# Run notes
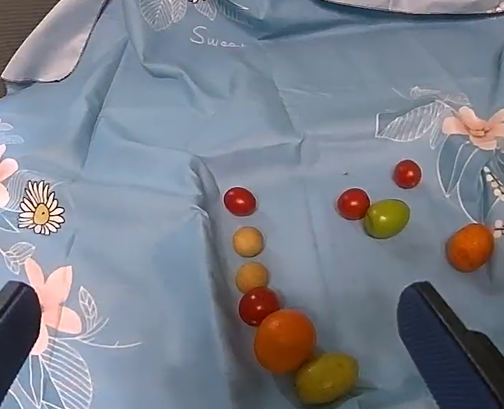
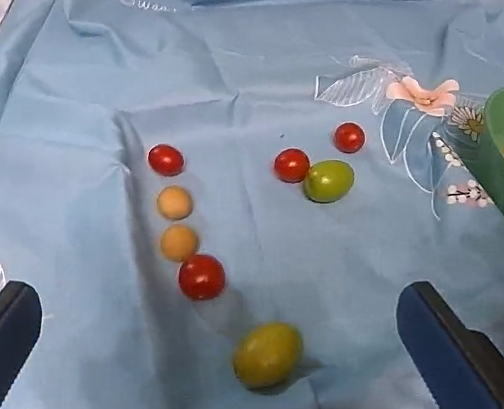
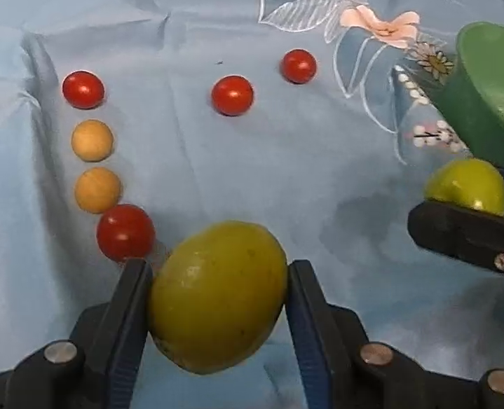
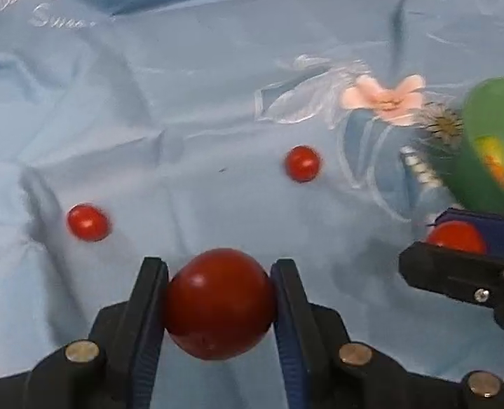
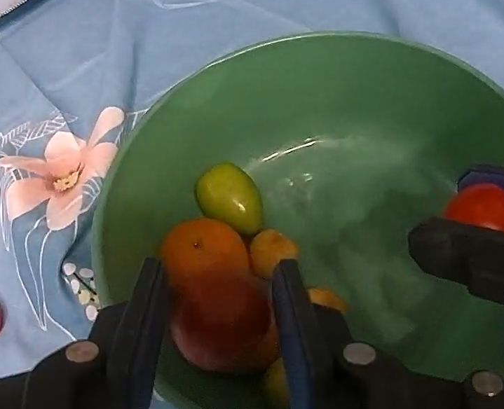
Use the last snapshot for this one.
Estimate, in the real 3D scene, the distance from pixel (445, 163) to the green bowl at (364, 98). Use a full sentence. Going straight from pixel (445, 163) to the green bowl at (364, 98) covers 6.1 centimetres.
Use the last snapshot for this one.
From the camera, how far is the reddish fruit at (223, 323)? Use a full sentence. The reddish fruit at (223, 323) lies at roughly 10.6 centimetres from the camera.
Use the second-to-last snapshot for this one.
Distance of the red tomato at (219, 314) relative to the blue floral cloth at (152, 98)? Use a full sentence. As the crow flies, the blue floral cloth at (152, 98) to the red tomato at (219, 314) is 29.7 centimetres.
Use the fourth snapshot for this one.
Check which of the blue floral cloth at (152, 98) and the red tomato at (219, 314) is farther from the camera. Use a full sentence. Of the pair the blue floral cloth at (152, 98) and the red tomato at (219, 314), the one farther out is the blue floral cloth.
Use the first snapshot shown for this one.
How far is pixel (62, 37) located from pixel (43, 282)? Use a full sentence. The vector from pixel (62, 37) to pixel (43, 282) has a length of 41.2 centimetres.
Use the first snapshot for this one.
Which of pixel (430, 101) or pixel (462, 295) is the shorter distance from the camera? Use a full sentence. Of pixel (462, 295) and pixel (430, 101), the one nearer the lens is pixel (462, 295).
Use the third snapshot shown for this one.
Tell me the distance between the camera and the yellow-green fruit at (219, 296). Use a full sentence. From the lens, the yellow-green fruit at (219, 296) is about 10.0 centimetres away.
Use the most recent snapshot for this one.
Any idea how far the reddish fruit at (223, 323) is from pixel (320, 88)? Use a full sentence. The real-world distance between the reddish fruit at (223, 323) and pixel (320, 88) is approximately 17.4 centimetres.
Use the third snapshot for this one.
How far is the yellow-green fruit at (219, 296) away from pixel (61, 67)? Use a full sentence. Going straight from the yellow-green fruit at (219, 296) to pixel (61, 67) covers 26.0 centimetres.
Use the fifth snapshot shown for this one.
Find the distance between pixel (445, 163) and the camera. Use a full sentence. Pixel (445, 163) sits 23.2 centimetres from the camera.
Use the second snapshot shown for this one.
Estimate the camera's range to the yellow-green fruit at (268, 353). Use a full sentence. The z-distance from the camera to the yellow-green fruit at (268, 353) is 23.2 centimetres.
